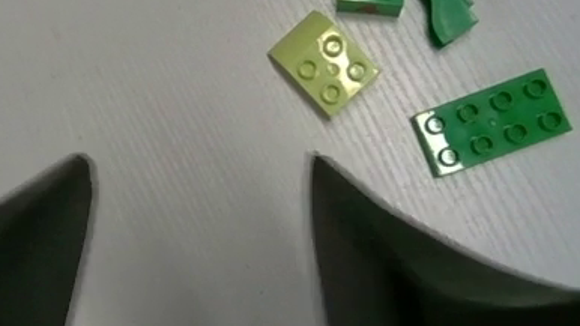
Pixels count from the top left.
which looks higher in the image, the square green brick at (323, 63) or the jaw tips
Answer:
The square green brick at (323, 63) is higher in the image.
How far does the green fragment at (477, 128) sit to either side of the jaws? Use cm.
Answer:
12.3 centimeters right, roughly.
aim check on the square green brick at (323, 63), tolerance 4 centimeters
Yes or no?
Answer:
No
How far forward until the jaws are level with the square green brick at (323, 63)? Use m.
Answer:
Still 0.110 meters.
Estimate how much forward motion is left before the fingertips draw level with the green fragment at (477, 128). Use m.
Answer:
Approx. 0.083 meters.
